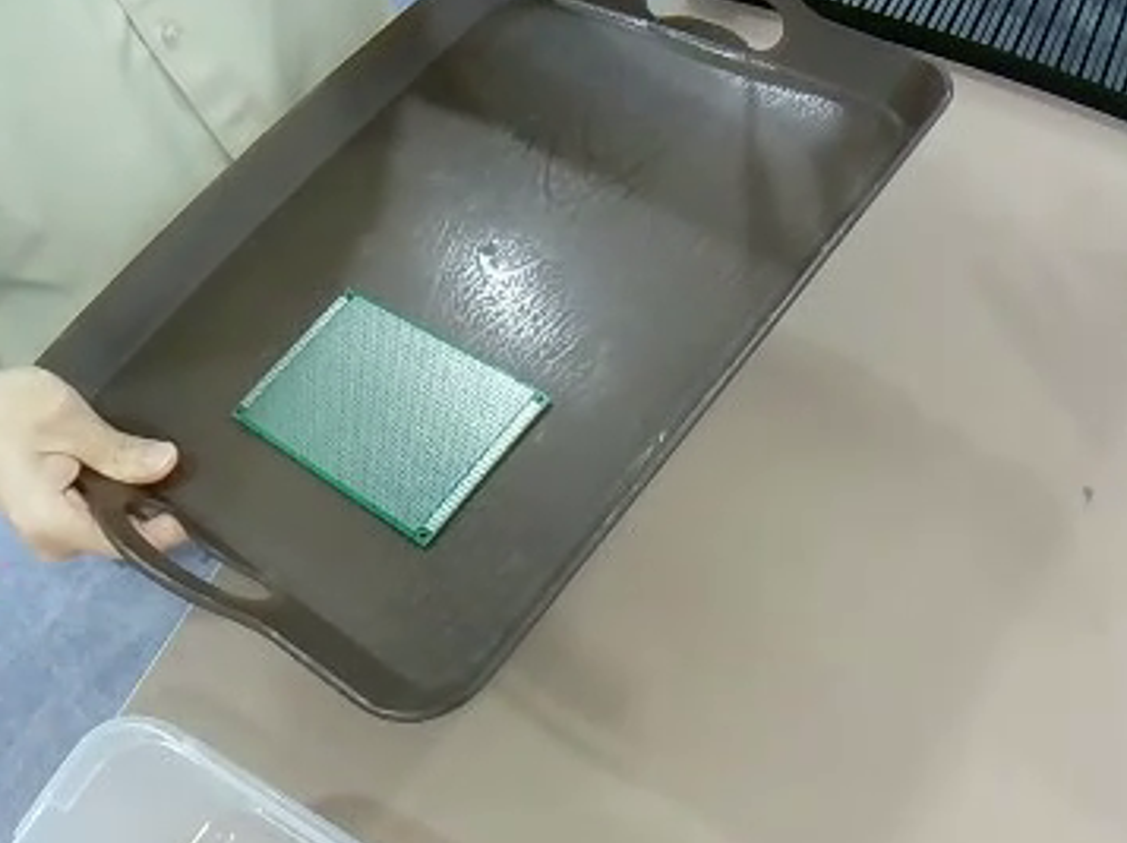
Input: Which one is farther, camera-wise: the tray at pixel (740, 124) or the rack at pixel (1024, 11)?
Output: the rack
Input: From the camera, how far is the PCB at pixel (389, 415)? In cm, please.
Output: 47.1 cm
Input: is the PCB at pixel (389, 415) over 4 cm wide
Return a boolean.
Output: true
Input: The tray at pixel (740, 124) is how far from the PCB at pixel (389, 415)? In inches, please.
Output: 8.4 in
